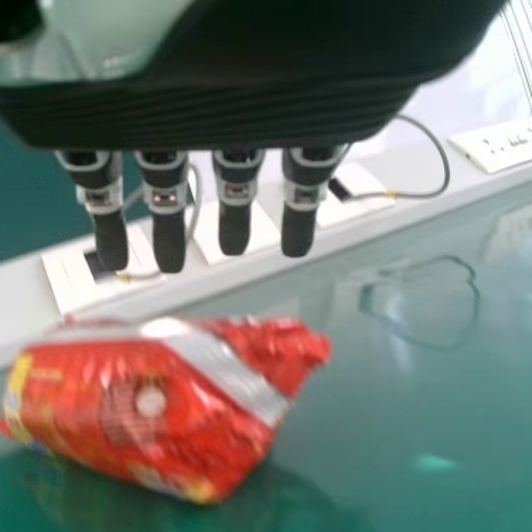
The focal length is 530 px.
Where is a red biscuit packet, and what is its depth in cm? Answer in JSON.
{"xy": [167, 405], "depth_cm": 14.1}
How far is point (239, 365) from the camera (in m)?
0.150
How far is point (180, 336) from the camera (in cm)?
15.5
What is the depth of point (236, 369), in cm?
14.9
